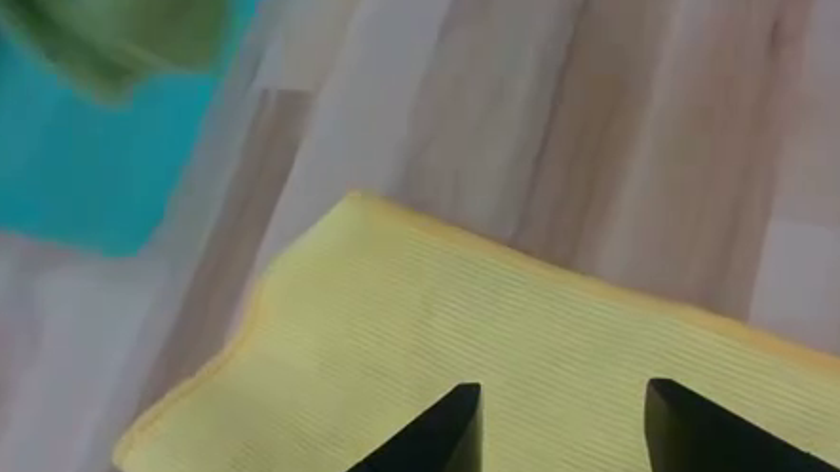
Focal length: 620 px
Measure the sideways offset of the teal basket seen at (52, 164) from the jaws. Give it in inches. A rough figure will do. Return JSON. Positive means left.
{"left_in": 9}
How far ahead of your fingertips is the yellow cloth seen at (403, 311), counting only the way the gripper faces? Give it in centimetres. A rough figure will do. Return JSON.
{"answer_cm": 10}
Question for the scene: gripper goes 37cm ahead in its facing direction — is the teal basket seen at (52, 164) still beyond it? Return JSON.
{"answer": false}
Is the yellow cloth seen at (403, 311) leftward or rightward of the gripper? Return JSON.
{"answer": "left"}
